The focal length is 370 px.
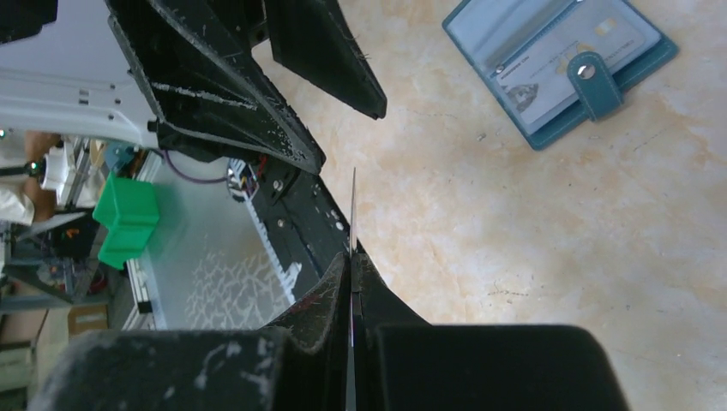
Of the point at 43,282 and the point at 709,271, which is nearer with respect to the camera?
the point at 709,271

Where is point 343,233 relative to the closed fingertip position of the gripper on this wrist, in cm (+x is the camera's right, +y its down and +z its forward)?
(-1.9, 0.8, 27.0)

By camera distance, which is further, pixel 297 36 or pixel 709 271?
pixel 709 271

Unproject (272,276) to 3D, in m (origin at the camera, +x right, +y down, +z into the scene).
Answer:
(-0.122, 0.091, 0.492)

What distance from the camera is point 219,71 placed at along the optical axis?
0.15 metres

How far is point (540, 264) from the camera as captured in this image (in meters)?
0.28

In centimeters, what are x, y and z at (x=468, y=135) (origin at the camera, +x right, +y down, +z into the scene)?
(9.3, -6.4, 32.8)

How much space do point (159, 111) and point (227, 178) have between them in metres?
0.44

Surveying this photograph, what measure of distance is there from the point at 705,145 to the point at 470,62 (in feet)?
0.58

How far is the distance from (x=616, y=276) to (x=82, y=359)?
0.29m

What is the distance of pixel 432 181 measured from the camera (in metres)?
0.35

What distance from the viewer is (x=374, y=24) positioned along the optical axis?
414mm

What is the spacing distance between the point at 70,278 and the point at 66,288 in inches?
3.41

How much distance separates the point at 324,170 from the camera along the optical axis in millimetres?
450

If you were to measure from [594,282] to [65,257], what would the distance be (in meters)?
3.66

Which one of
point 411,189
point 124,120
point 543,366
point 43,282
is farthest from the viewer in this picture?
point 43,282

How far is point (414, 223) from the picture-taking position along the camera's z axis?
1.179 feet

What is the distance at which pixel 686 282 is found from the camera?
22.5cm

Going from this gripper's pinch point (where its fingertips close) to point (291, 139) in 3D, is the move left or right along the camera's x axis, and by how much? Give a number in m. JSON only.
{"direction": "left", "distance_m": 0.026}

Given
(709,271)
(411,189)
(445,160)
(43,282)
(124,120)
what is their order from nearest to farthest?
(709,271) < (445,160) < (411,189) < (124,120) < (43,282)

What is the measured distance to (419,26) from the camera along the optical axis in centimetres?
37.2

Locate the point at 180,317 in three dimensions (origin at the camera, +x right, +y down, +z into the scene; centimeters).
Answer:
(-32.9, 19.6, 66.0)

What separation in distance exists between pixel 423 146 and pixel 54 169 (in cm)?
131.8

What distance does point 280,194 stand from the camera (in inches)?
19.25

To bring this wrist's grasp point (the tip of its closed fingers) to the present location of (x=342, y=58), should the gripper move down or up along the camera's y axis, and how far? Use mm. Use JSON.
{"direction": "up", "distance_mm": 90}

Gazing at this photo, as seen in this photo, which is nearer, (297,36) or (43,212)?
(297,36)

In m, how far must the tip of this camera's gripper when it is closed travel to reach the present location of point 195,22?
0.10
